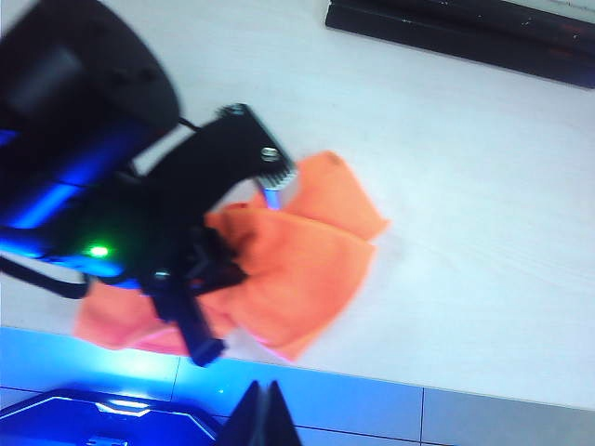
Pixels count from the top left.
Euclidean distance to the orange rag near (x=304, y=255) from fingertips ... 22.9 cm
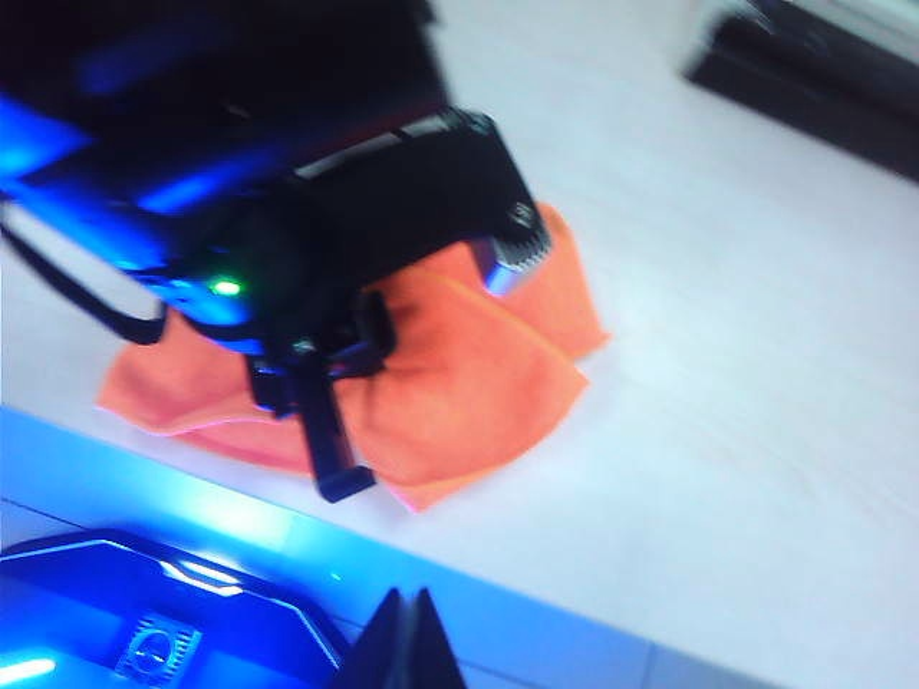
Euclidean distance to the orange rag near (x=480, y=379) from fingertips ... 22.5 cm
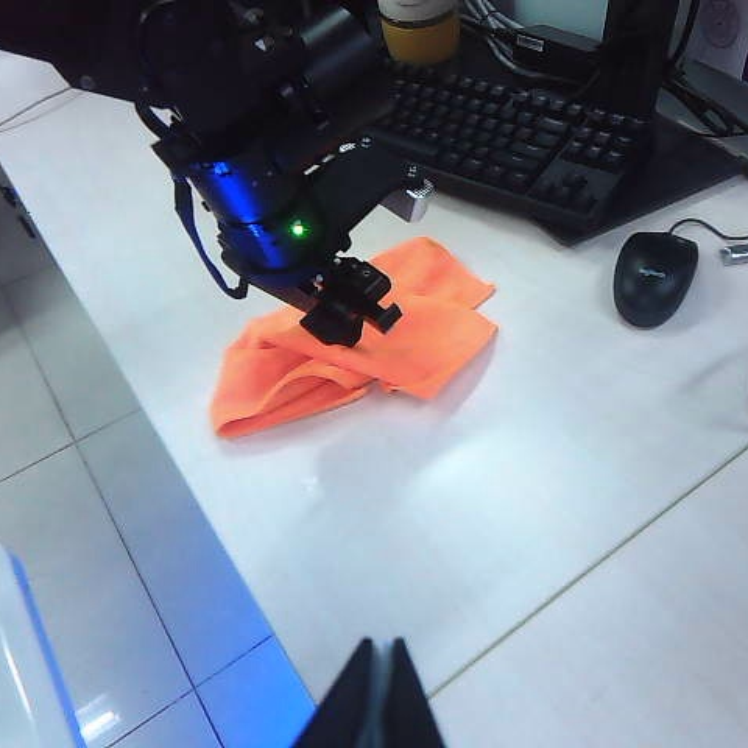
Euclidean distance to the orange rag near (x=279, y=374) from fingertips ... 44.2 cm
